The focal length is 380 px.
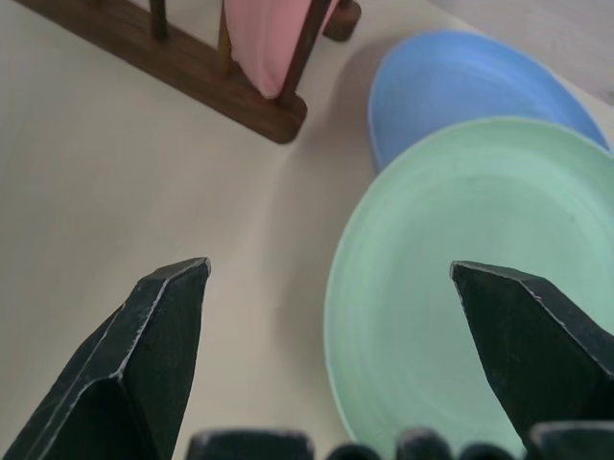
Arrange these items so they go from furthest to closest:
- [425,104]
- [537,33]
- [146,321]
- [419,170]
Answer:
[537,33]
[425,104]
[419,170]
[146,321]

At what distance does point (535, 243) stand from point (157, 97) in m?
0.229

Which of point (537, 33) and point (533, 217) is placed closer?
point (533, 217)

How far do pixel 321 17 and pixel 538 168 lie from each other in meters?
0.140

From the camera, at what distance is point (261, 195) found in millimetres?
209

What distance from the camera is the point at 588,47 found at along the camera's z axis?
34.4cm

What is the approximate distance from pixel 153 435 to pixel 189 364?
20 millimetres

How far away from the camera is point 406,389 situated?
0.184m

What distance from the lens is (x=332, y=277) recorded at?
0.563 feet

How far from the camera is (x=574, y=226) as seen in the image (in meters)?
0.213

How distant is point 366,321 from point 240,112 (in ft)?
0.432

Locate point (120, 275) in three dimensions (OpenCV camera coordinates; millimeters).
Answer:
(-83, 20, 173)

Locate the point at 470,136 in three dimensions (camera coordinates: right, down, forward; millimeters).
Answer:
(82, -46, 182)

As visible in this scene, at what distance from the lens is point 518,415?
0.076 metres

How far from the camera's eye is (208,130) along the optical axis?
214 millimetres

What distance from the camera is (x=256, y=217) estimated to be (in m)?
0.203

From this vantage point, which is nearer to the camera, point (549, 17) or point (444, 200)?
point (444, 200)

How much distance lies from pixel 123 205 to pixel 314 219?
0.098m

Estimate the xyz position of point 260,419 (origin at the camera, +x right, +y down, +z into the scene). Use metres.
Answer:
(-0.018, 0.083, 0.167)

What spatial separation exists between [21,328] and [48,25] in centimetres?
16.1

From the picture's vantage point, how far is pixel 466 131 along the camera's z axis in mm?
180

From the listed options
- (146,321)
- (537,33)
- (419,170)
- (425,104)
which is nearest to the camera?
(146,321)

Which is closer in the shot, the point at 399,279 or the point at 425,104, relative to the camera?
the point at 399,279
